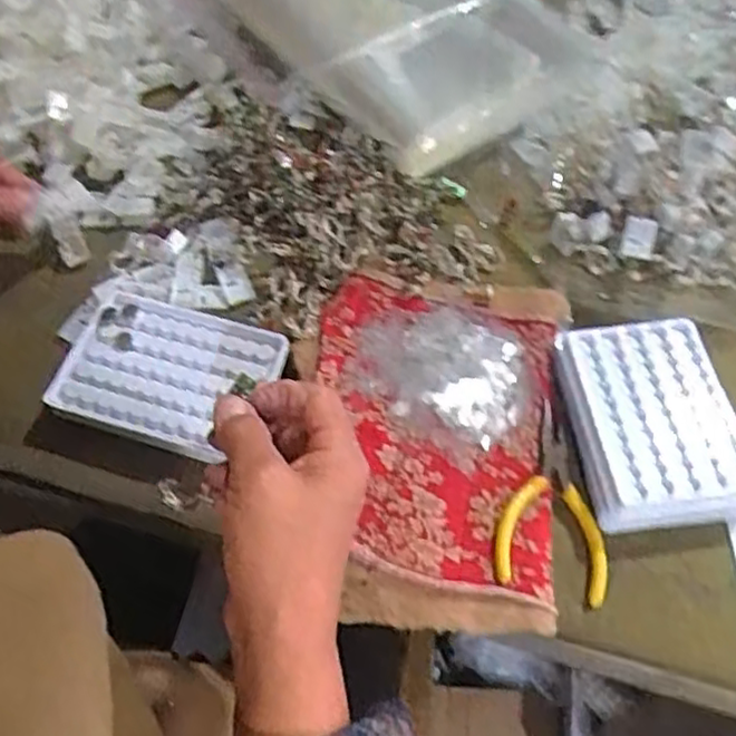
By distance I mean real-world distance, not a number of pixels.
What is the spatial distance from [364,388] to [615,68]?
319 mm

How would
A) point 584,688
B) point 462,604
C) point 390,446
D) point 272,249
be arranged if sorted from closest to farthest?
point 462,604 < point 390,446 < point 272,249 < point 584,688

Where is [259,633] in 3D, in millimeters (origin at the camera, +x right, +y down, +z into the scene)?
(-42, 104, 307)

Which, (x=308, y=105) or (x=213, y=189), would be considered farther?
(x=308, y=105)

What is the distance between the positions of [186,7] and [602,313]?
1.360 ft

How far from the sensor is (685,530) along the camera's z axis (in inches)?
18.63

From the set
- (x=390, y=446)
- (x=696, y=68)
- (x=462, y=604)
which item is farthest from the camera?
(x=696, y=68)

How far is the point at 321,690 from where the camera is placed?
0.30 metres

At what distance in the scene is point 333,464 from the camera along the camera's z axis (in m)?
0.35

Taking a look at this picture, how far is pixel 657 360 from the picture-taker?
0.50 meters

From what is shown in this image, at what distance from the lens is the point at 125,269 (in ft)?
1.80

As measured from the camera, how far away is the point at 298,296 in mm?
539

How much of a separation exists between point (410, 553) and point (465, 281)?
193mm

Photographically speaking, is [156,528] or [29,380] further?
[156,528]

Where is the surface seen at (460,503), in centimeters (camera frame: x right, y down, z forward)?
(5.5, 8.1, 46.7)

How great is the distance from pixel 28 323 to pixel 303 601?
1.093 feet

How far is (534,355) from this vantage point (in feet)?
1.66

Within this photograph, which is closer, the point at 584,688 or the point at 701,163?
the point at 701,163

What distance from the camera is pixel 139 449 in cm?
48.4

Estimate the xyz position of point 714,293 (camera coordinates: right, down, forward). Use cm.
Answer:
(24.6, -5.3, 55.8)

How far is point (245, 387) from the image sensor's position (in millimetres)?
379

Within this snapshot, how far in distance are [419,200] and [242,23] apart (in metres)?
0.21

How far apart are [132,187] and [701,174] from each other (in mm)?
411
